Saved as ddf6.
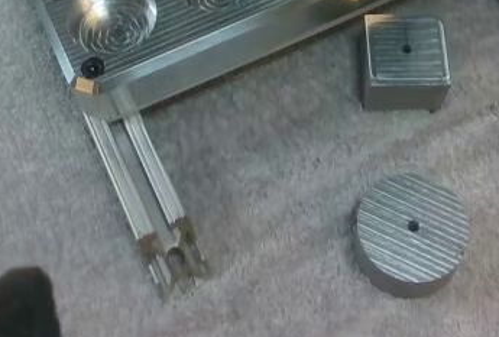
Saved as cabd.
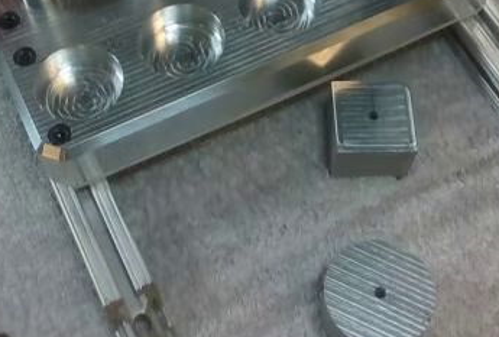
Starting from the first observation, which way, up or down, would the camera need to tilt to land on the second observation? up
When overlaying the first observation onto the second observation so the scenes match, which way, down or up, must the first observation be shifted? down
